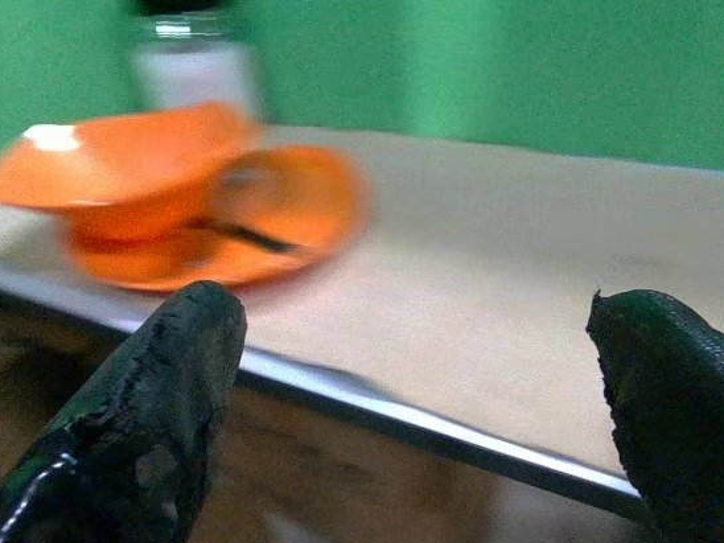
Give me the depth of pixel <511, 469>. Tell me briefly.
I'd say 9.0 inches.

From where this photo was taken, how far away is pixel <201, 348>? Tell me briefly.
3.1 inches.

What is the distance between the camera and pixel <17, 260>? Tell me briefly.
Maybe 15.3 inches.

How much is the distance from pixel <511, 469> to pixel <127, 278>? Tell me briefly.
9.9 inches

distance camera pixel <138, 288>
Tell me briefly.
Close to 13.1 inches.

